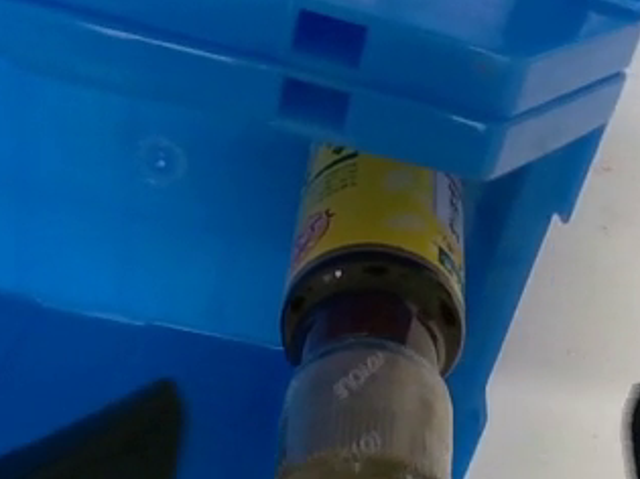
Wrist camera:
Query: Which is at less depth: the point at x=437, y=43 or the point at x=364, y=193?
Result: Going with the point at x=437, y=43.
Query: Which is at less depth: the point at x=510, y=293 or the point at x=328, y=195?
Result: Going with the point at x=328, y=195.
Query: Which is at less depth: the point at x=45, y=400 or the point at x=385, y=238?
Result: Going with the point at x=385, y=238.
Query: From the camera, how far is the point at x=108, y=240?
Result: I'd estimate 27.6 centimeters.
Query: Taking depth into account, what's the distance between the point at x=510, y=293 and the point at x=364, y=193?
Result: My estimate is 6.3 centimeters.
